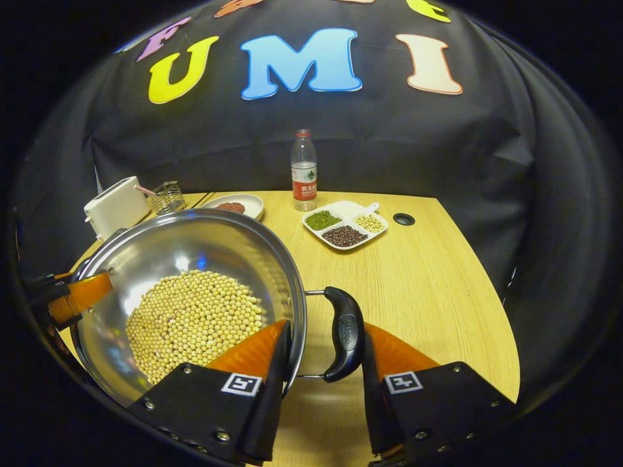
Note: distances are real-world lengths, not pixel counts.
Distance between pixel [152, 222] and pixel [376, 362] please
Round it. 12 inches
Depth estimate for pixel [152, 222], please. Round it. It's about 9 inches away.
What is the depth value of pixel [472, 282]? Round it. Pixel [472, 282] sits about 11 inches away.
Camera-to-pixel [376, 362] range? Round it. The depth is 3 inches.
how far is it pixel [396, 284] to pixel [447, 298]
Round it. Looks like 4 inches.
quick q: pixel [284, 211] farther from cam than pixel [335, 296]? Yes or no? Yes.
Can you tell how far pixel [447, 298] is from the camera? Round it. I'd say 11 inches.
